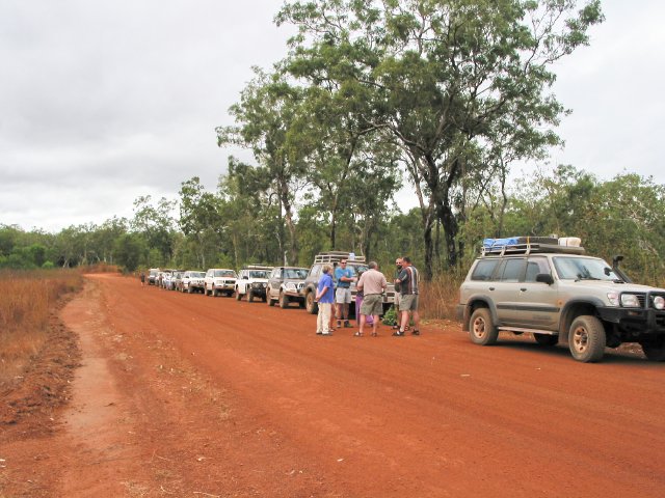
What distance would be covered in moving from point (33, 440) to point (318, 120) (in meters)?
22.2

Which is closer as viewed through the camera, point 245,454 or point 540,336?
point 245,454

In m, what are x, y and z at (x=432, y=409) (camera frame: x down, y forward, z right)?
(1.89, 7.11, 1.18)

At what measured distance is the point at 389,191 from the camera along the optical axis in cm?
3725

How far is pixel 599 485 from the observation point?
15.3ft

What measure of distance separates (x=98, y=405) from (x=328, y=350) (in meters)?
5.35

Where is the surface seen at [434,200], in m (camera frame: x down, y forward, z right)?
(-2.22, 27.77, 4.70)

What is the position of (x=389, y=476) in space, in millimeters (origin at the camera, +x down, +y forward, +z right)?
(1854, 4910, 460)

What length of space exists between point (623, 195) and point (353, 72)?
22.1 metres

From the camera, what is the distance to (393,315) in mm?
17750

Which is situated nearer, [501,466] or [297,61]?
[501,466]

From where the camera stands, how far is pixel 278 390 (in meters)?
8.30

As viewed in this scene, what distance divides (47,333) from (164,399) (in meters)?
8.56

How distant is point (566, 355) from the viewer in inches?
462

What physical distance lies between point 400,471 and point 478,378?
14.3ft

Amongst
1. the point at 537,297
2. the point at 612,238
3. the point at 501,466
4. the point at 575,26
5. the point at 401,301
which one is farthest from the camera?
the point at 575,26

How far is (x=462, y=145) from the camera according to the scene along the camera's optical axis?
26219 millimetres

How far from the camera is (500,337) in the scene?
1502 cm

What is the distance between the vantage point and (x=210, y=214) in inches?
2394

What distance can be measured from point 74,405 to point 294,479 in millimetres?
4162

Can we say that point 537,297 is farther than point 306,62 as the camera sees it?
No

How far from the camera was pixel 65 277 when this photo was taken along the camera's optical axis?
46.3 m

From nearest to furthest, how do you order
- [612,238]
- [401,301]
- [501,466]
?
[501,466], [401,301], [612,238]
